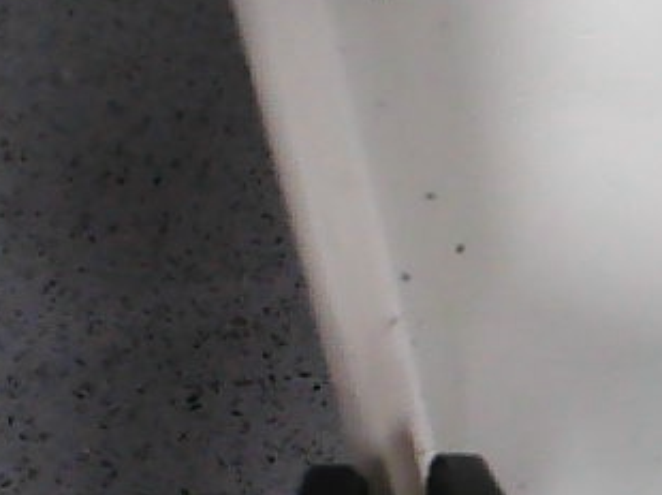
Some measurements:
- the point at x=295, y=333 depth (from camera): 10.5 inches
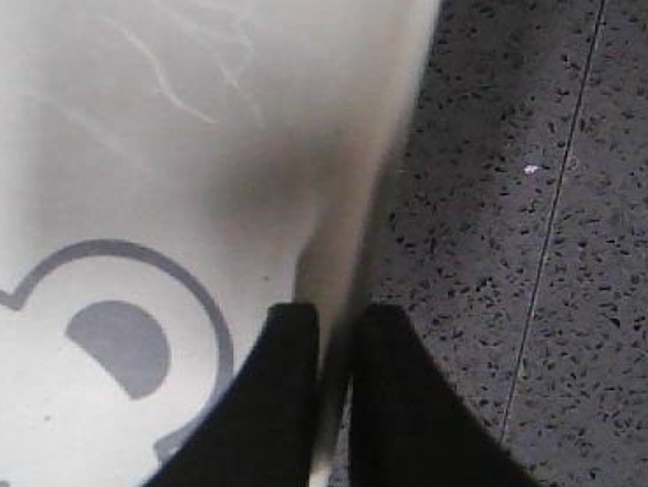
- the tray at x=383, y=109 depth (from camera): 5.4 inches
